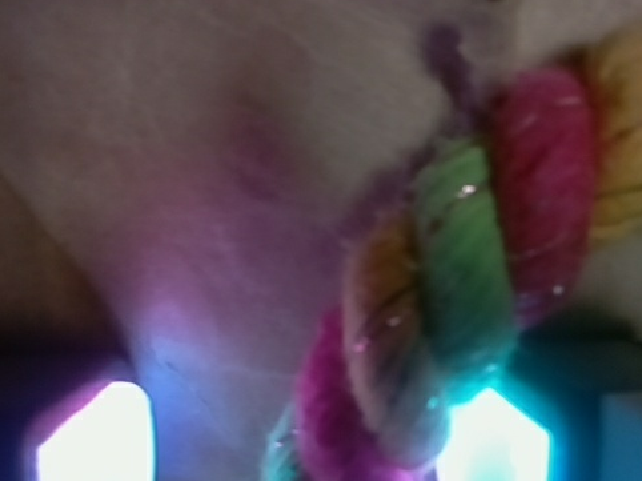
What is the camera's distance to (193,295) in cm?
7.6

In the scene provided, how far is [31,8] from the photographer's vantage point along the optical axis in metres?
0.065

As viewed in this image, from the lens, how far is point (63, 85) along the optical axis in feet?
0.227

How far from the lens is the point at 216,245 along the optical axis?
75 millimetres

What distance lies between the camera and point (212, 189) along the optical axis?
0.075 m

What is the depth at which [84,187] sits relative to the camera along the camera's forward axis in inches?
2.91

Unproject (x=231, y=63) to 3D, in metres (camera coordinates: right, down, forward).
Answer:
(-0.015, -0.030, 0.072)

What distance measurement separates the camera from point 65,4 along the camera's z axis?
2.60 inches

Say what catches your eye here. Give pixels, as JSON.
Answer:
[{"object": "multicolored rope", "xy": [468, 257]}]

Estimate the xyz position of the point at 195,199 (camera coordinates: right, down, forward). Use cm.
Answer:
(-2.2, -0.7, 7.5)

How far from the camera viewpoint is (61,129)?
7.1 centimetres

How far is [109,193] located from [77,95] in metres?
0.018
